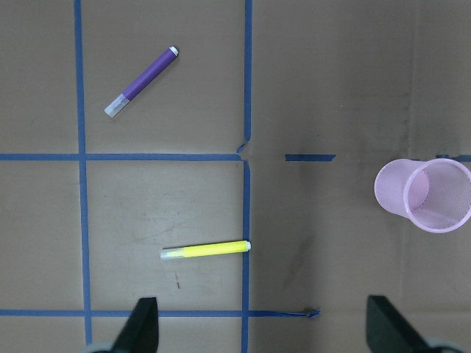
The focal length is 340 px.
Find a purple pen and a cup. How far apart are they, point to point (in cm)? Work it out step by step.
Purple pen: pixel (140, 82), depth ≈ 47.9 cm
Cup: pixel (422, 194), depth ≈ 50.1 cm
Difference in the image plane ≈ 43.9 cm
Depth difference = 50.1 - 47.9 = 2.2 cm
Straight-line distance = √(difference in the image plane² + depth difference²) = √(43.9² + 2.2²) = 44.0 cm
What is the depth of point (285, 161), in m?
0.500
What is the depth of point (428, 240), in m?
0.514
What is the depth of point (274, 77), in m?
0.488
